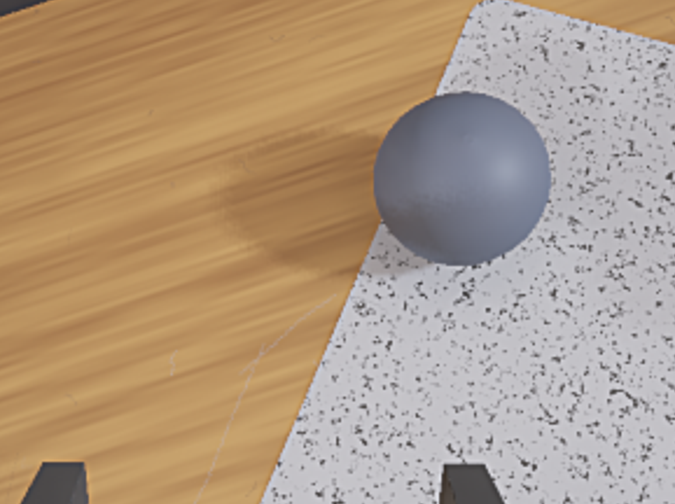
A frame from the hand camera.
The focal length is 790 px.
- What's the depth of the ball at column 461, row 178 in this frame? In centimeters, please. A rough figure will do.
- 23 cm
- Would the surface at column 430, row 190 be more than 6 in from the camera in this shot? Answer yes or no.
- yes
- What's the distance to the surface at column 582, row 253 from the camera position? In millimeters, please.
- 280 mm
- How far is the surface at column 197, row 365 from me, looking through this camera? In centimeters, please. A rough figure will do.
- 27 cm
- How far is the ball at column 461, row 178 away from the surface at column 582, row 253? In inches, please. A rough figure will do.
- 3 in
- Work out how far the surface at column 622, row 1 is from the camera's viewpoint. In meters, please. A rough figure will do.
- 0.31 m
